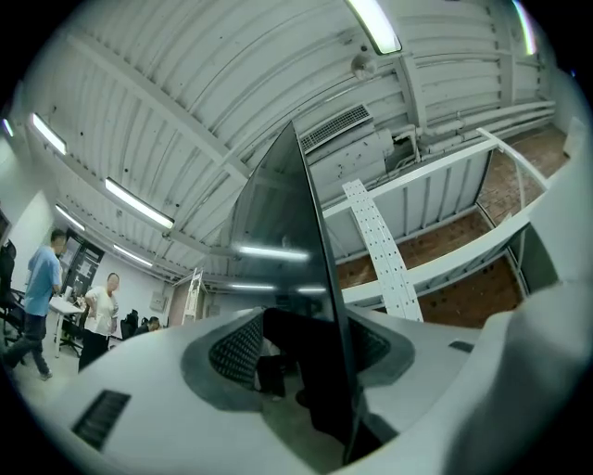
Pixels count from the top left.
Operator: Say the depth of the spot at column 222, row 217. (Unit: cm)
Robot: 212.2 cm
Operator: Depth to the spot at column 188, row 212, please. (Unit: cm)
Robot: 195.4 cm
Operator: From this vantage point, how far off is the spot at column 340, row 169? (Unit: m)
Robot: 1.209 m
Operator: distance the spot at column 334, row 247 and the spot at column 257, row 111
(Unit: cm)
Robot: 140.5 cm
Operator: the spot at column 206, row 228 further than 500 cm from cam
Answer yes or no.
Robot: No
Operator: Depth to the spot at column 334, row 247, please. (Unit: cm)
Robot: 101.6 cm
